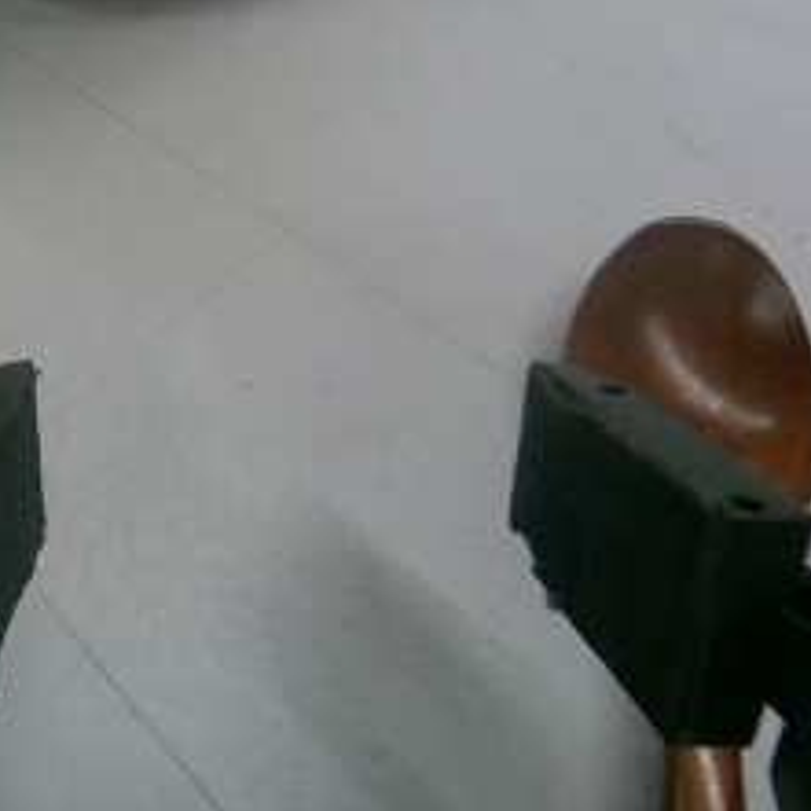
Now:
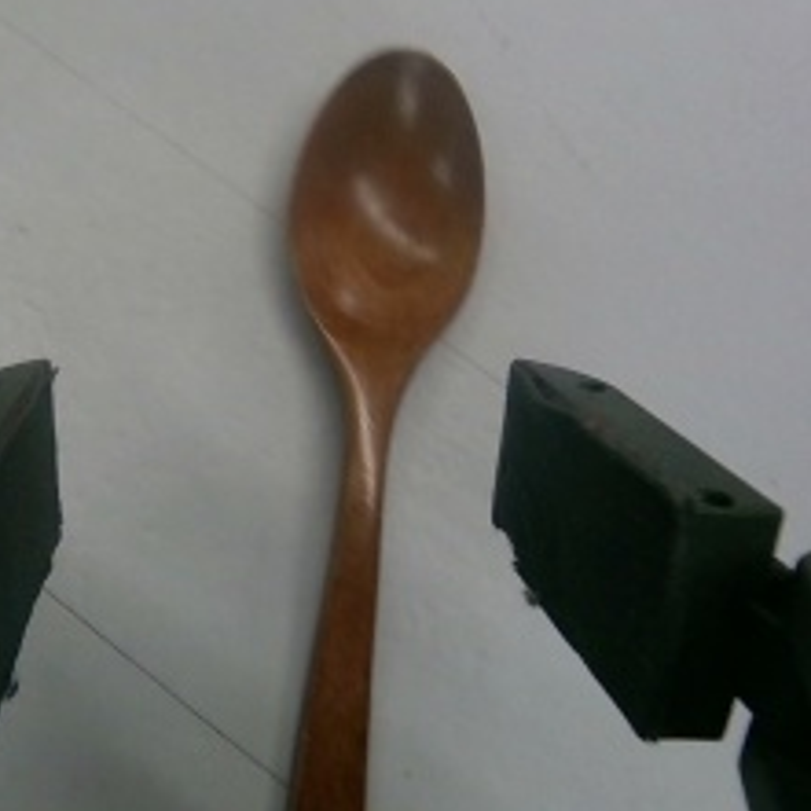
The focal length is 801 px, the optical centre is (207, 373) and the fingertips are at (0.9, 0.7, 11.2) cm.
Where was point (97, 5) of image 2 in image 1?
[339, 192]
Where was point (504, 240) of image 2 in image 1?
out of view
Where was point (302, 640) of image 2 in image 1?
out of view
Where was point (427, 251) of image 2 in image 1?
[760, 418]
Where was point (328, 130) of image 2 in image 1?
[606, 293]
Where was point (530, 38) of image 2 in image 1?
out of view
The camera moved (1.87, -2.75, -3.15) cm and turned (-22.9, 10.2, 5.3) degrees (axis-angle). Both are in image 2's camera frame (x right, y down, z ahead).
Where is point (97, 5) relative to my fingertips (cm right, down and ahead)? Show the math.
In image 1: (339, 192)
Lens distortion: small
Without the rotation = (339, 192) rotated by (22.9, -10.2, -5.3) degrees = (168, -204)
Disparity in y = -204 - 5 = -209 px
Pixels from centre = -204 - 373 = -577 px
Depth = (focal length * move down - pixels from centre * move ahead) / disparity = (801 * (-2.75) - (-577) * (-3.15)) / (-209) = (-2202.75 - 1817.55) / (-209) = -4020.3 / (-209) = 19.2 cm
Right of the camera = (x - centre x) * depth / focal length = (97 - 207) * 19.2 / 801 = -2.6 cm
Down from the camera = (y - centre y) * depth / focal length = (5 - 373) * 19.2 / 801 = -8.8 cm
Offset = (right, down, depth) - fingertips = (-2.6, -8.8, 19.2) - (0.9, 0.7, 11.2) = (-3.5, -9.5, 8.0) cm
If I closed now, would that point be between the fingertips? no
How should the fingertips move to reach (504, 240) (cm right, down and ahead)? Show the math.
In image 1: out of view, so can't triangulate
Depth ~ 18.5 cm
Right of the camera = (x - centre x) * depth / focal length = (504 - 207) * 18.5 / 801 = 6.9 cm
Down from the camera = (y - centre y) * depth / focal length = (240 - 373) * 18.5 / 801 = -3.1 cm
Offset = (right, down, depth) - fingertips = (6.9, -3.1, 18.5) - (0.9, 0.7, 11.2) = (6.0, -3.8, 7.3) cm
If I closed now, would that point be between the fingertips? no
